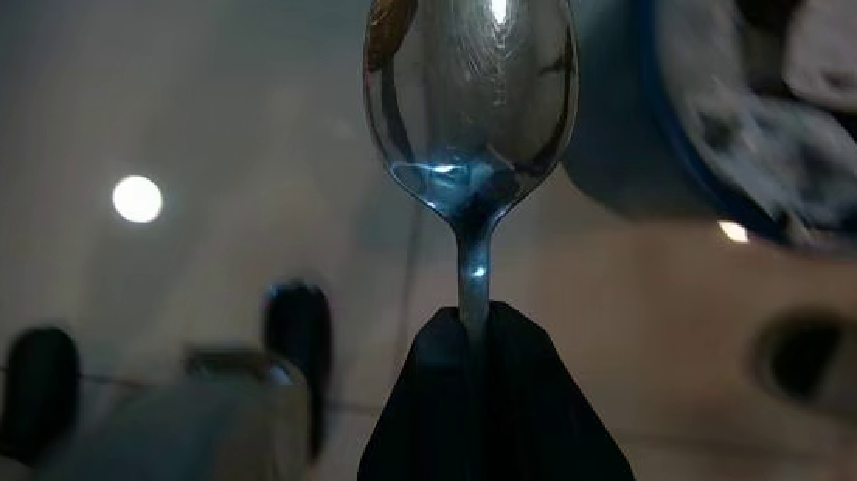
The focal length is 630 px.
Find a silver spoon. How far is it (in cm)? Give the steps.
Location: (472, 51)
Edge pixels: (367, 117), (573, 117)
Size in pixels = 573 - 367 = 206 px
Physical size ≈ 4.0 cm
Distance = focal length * physical size / size in pixels = 630 * 4.0 / 206 = 12.2 cm
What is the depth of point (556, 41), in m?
0.12
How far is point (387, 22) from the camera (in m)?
0.12
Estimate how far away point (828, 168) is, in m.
0.43
